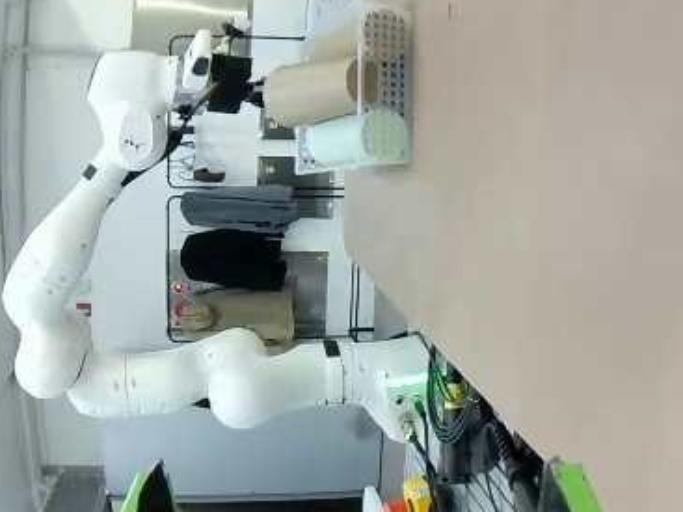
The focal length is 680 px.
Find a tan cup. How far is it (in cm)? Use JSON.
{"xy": [309, 86], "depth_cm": 83.2}
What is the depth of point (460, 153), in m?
0.638
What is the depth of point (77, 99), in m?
3.820
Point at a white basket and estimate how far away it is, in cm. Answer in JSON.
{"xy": [382, 64], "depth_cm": 79.9}
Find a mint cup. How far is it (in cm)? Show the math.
Location: (354, 138)
Edge pixels: (355, 113), (358, 163)
Apparent size = √((358 - 355)² + (163 - 113)²) = 50 px
True size ≈ 6.1 cm
Depth = focal length · true size / apparent size = 680 · 6.1 / 50 = 83.0 cm
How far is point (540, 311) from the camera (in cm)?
47.5
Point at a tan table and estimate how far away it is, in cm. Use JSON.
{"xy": [680, 175], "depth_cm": 31.6}
